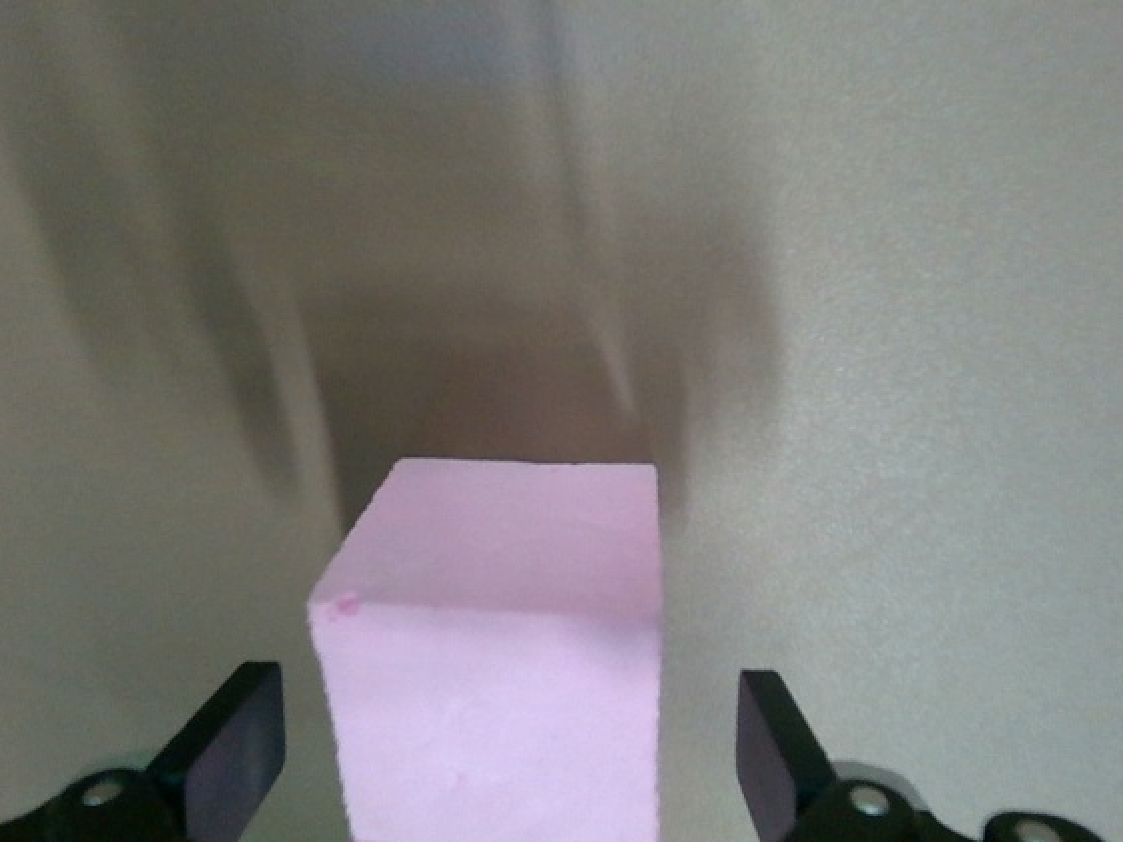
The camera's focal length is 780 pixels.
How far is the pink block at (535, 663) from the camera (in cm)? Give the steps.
Real size: about 6.0 cm
Endpoints: (319, 660), (658, 665)
Size in the image = sqrt((658 - 319)^2 + (665 - 660)^2) = 339 px
Depth = focal length * real size / size in the image = 780 * 6.0 / 339 = 13.8 cm
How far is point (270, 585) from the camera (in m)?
0.206
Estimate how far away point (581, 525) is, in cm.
15.8
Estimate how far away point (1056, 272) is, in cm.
15.6
